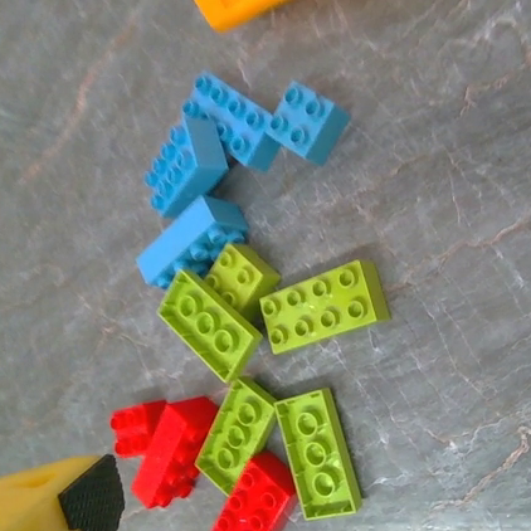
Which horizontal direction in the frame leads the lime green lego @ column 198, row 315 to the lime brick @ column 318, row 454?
Right.
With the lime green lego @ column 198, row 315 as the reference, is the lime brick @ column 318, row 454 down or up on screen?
Down.
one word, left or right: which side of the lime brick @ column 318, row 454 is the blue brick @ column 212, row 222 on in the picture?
Left.
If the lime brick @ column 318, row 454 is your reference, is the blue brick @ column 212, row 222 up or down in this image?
Up.
